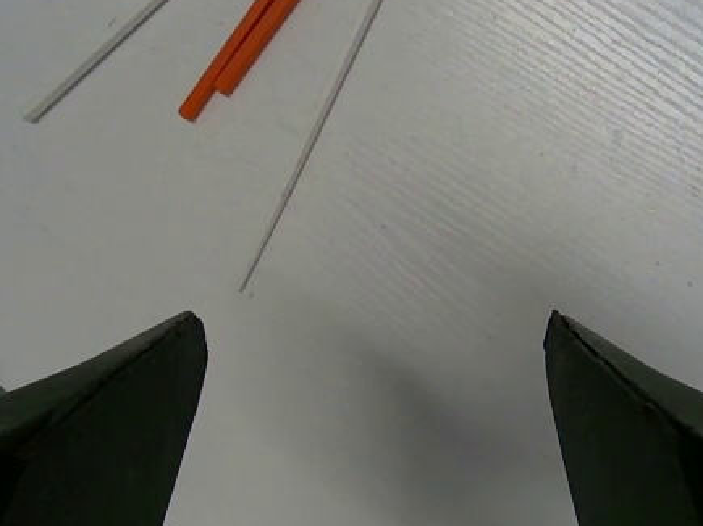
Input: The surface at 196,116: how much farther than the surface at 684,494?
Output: 8.7 in
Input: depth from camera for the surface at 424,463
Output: 10.9 in
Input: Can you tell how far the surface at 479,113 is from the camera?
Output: 9.9 in
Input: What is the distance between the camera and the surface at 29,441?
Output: 3.3 in
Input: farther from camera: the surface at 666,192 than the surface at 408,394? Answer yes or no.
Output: No
